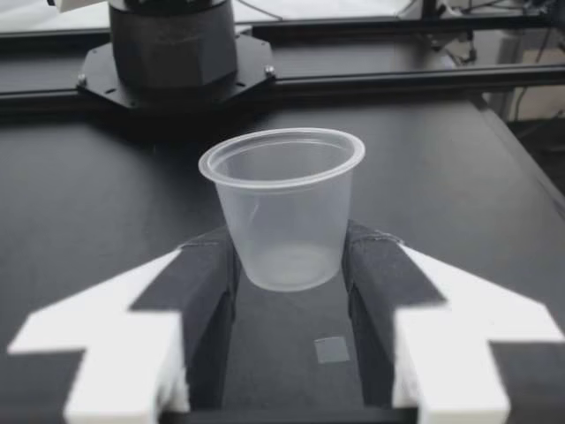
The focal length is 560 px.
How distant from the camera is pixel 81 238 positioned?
40.6 centimetres

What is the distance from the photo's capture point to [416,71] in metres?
0.588

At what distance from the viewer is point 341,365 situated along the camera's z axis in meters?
0.322

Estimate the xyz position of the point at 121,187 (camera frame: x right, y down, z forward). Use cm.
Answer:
(-14.4, -1.7, 45.3)

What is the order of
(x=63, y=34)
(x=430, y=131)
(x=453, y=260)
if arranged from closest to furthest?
(x=453, y=260) → (x=430, y=131) → (x=63, y=34)

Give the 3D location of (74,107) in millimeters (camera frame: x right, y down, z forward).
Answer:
(-221, -100, 552)

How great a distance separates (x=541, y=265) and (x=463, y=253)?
0.051 meters

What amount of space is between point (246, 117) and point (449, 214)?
221 mm

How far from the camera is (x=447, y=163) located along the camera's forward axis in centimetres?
47.6

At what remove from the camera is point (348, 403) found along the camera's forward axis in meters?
0.302

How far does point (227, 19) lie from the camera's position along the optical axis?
21.49 inches

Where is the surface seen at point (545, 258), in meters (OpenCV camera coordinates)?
(0.168, 0.034, 0.385)

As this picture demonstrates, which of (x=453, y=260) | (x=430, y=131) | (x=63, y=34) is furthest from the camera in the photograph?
(x=63, y=34)

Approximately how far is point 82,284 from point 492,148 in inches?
13.80

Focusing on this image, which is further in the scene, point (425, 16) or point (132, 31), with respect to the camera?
point (425, 16)

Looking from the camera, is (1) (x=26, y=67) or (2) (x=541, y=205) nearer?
(2) (x=541, y=205)

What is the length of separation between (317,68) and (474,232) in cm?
30.1

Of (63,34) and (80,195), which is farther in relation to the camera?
(63,34)

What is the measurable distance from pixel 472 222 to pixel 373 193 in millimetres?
78

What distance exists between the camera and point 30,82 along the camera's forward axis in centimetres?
60.4

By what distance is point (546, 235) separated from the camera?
0.404 metres

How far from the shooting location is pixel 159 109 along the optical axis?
1.716 ft

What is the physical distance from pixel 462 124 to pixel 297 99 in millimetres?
163
